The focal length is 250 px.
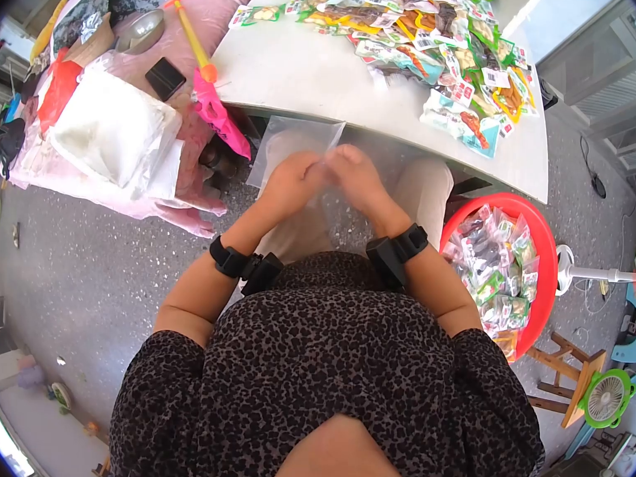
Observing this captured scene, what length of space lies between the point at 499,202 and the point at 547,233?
0.875ft

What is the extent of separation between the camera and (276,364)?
19.1 centimetres

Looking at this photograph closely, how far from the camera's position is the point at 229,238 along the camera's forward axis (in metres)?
0.32

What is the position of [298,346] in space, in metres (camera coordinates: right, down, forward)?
(-0.018, 0.095, 0.209)

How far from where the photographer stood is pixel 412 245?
327 millimetres

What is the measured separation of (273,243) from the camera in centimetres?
43.1

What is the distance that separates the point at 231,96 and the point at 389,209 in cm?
36.2

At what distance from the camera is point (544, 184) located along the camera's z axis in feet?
1.30

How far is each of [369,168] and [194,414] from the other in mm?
337

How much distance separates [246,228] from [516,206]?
0.94 m

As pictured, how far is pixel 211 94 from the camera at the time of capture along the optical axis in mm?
407

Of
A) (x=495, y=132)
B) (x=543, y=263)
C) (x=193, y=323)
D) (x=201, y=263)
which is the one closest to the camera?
(x=193, y=323)

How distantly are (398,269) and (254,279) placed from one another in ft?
0.64

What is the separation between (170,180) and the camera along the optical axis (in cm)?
47.4

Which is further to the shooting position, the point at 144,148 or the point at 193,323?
the point at 144,148

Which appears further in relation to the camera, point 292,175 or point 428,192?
point 428,192

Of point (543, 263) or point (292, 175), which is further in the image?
point (543, 263)

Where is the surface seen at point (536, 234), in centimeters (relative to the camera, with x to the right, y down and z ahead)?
(84.2, -1.2, 70.8)

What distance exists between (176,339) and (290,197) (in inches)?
8.47

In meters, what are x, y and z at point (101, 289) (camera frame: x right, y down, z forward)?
(-1.089, 0.259, 0.906)

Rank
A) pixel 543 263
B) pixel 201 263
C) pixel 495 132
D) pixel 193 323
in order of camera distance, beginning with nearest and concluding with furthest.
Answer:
pixel 193 323 → pixel 201 263 → pixel 495 132 → pixel 543 263

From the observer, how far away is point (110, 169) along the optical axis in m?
0.42

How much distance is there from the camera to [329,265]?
0.40 m
